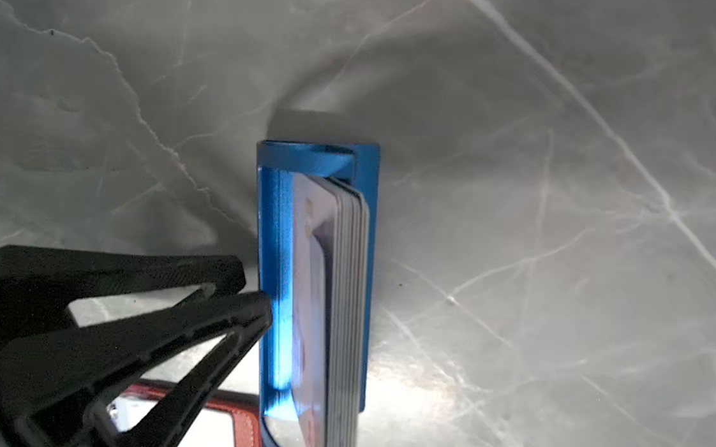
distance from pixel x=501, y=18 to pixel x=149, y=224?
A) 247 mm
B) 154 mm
B)
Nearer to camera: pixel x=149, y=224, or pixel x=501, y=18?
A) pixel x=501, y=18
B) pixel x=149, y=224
A)
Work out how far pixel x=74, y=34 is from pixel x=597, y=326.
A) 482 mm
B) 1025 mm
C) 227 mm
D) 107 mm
C)
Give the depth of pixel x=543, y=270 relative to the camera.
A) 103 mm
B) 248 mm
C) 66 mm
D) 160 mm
D)
